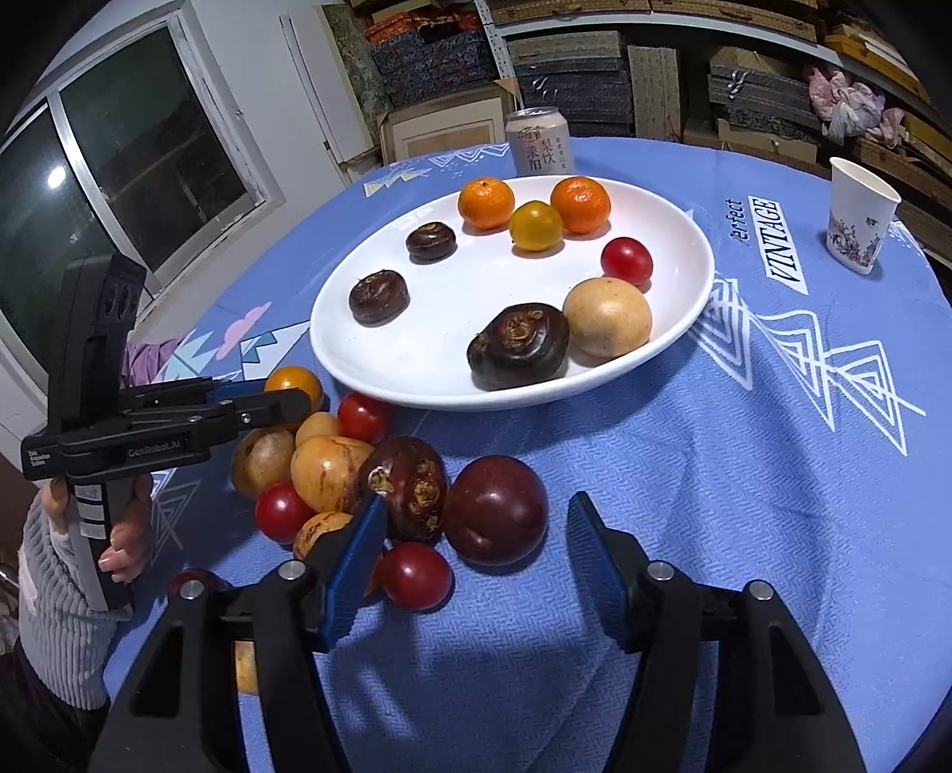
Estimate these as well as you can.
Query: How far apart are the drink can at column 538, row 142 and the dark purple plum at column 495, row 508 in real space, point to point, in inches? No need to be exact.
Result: roughly 14 inches
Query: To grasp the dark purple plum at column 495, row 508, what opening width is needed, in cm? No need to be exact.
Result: Maybe 4 centimetres.
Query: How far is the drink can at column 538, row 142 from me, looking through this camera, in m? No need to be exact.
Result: Approximately 0.29 metres.
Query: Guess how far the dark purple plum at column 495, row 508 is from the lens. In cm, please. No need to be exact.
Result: 12 centimetres from the camera.
